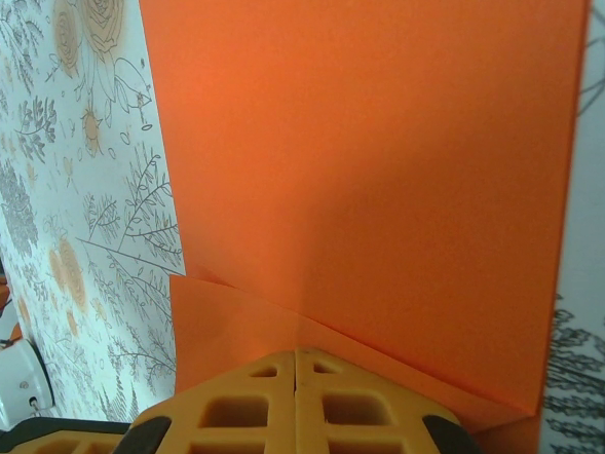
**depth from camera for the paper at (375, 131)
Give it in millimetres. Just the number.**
65

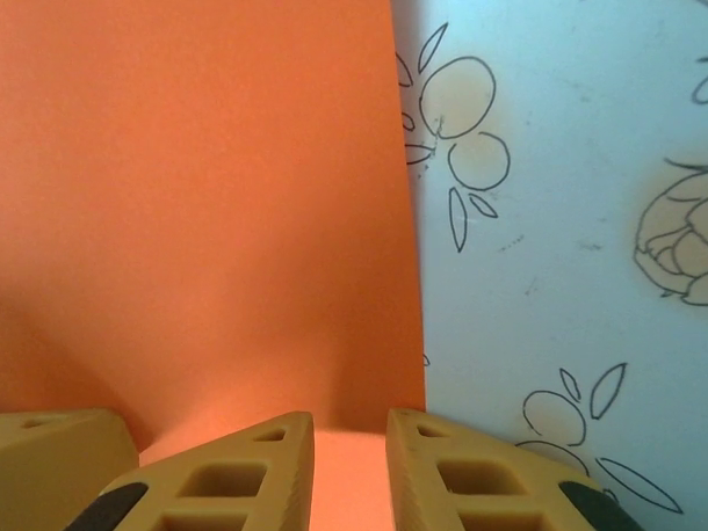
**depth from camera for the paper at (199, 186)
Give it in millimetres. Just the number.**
101

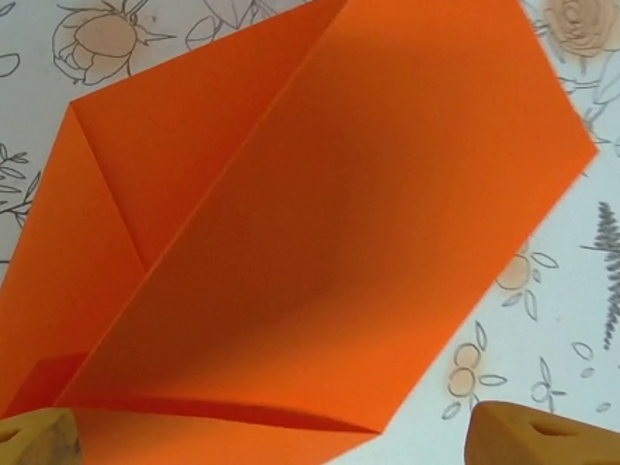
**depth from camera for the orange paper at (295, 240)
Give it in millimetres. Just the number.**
111

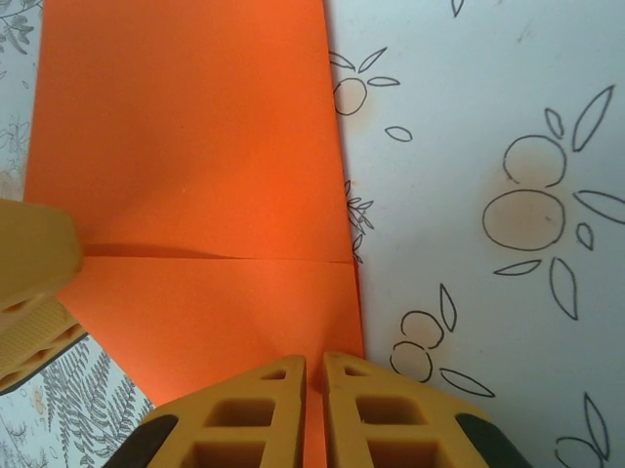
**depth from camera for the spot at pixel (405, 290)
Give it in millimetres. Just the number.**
81

